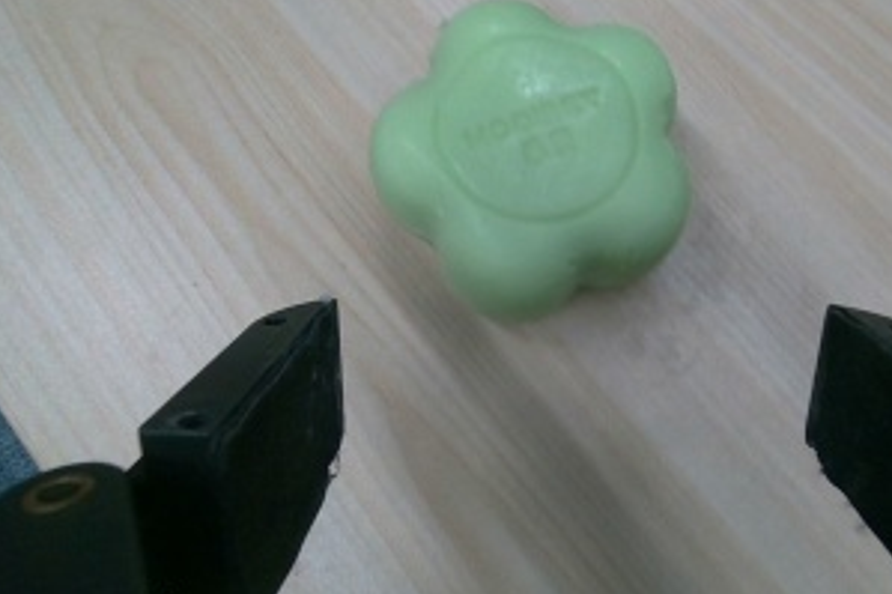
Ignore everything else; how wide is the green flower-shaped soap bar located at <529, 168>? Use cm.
Approximately 5.9 cm.
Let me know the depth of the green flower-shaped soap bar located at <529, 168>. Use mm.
Its depth is about 122 mm.
